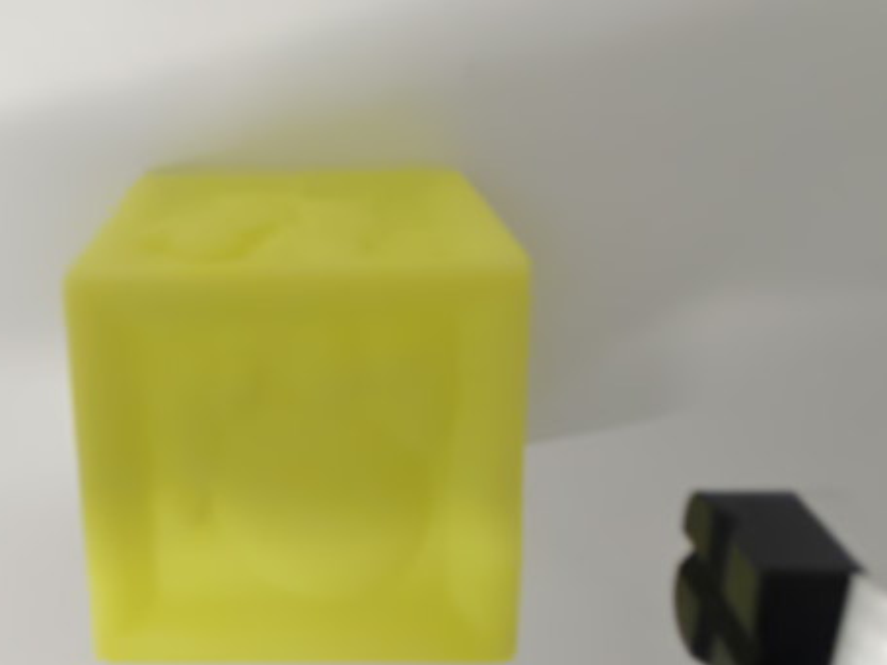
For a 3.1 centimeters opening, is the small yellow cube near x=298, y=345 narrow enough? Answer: No.
